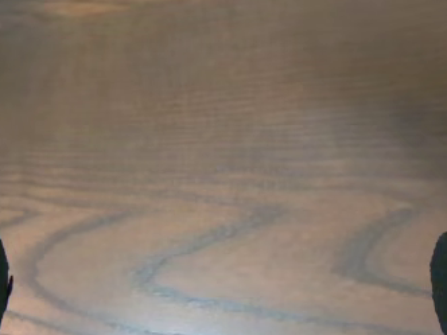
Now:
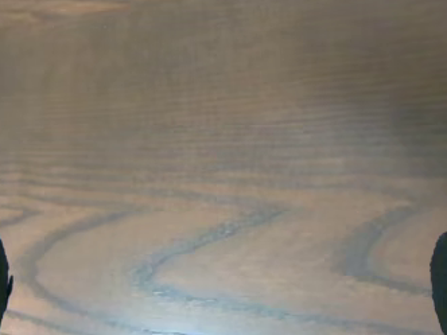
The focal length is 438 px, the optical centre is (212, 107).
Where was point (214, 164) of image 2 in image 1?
[215, 166]
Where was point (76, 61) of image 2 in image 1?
[77, 62]
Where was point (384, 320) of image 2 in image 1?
[383, 322]
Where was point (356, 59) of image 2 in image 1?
[356, 62]
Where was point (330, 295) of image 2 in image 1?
[330, 296]
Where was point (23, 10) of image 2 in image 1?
[24, 11]
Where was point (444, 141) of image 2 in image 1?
[444, 144]
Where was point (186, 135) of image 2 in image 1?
[187, 136]
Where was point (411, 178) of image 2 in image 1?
[411, 180]
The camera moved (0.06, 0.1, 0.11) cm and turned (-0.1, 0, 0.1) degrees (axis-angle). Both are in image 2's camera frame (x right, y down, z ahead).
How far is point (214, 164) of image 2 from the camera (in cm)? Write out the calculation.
Same point in image 1: (215, 166)
Lens distortion: small
Corrected for the turn = (215, 166) rotated by (0.1, 0, -0.1) degrees = (215, 165)
Disparity in x = 215 - 214 = 1 px, too small to triangulate
Estimated depth: about 31.0 cm
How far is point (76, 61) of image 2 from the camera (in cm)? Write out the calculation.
Same point in image 1: (77, 62)
Lens distortion: small
Corrected for the turn = (77, 62) rotated by (0.1, 0, -0.1) degrees = (77, 61)
Disparity in x = 77 - 76 = 1 px, too small to triangulate
Estimated depth: about 38.3 cm
